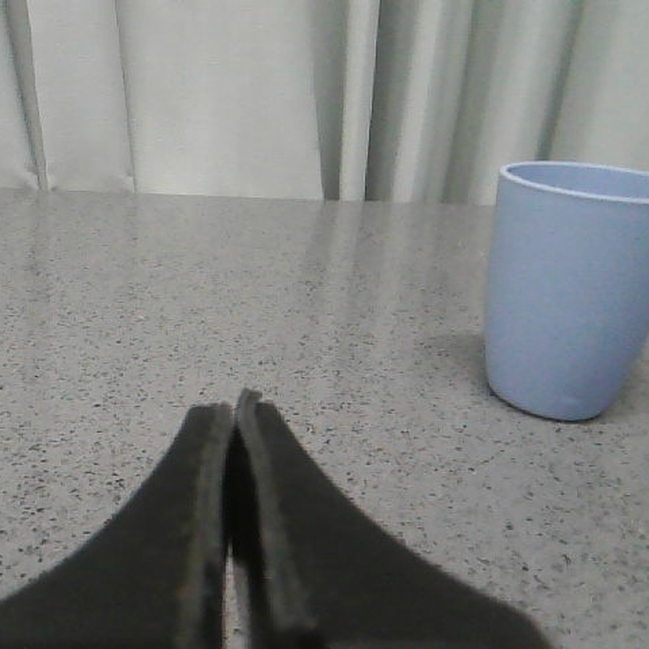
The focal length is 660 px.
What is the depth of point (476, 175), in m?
0.706
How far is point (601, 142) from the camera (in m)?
0.690
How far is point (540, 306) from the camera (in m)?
0.283
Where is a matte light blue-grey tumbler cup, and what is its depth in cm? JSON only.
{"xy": [573, 298], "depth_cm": 27.3}
